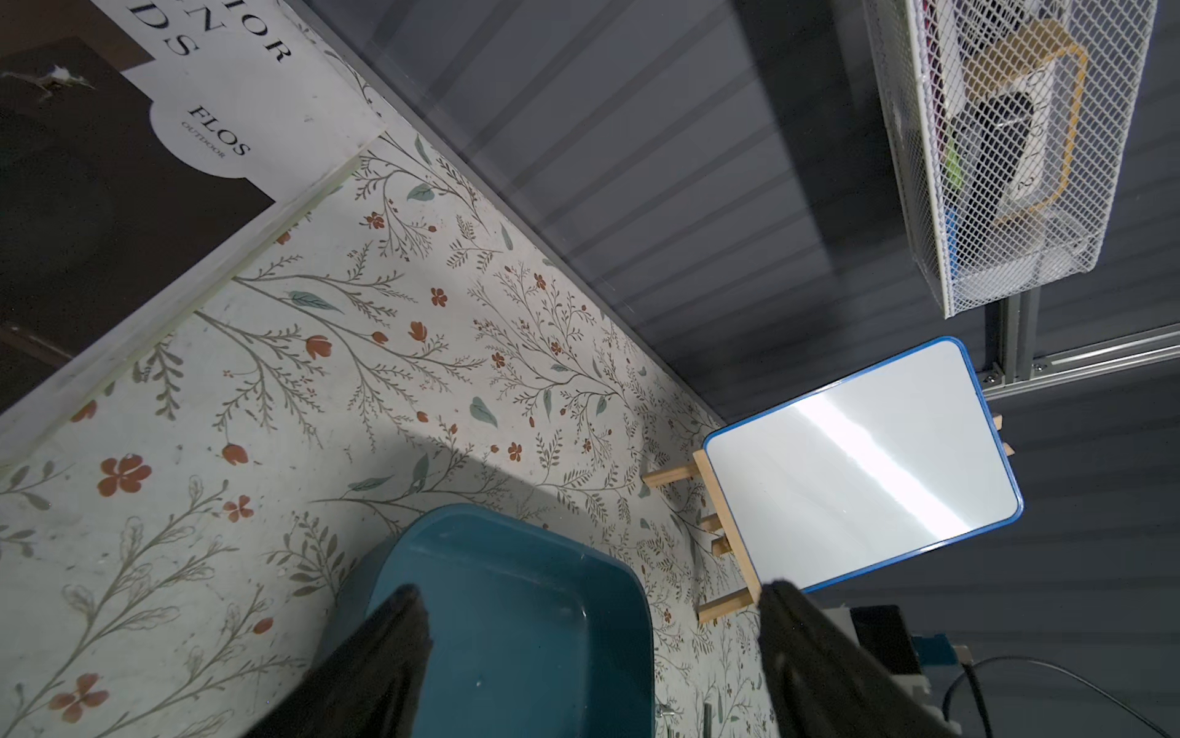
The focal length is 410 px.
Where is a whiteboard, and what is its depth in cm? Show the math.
Location: (866, 472)
Opposite edges: (829, 385), (899, 559)
Span in the image = √((899 - 829)² + (559 - 385)²) = 188 px
Physical span ≈ 20.4 cm
Distance = focal length · physical span / span in the image = 410 · 20.4 / 188 = 44.5 cm
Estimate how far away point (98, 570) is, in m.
0.168
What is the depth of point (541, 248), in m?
0.490
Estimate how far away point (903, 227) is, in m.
0.481
